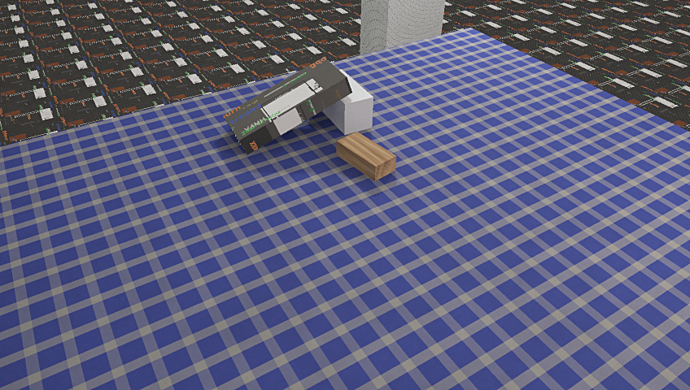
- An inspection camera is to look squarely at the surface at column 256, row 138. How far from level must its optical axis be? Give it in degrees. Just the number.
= 0
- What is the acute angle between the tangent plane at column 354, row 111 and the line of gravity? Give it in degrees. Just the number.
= 0
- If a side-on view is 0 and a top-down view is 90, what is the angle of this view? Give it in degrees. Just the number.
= 39
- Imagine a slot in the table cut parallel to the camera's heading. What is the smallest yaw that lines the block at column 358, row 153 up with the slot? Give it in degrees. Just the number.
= 41
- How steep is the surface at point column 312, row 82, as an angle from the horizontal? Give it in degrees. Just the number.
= 19
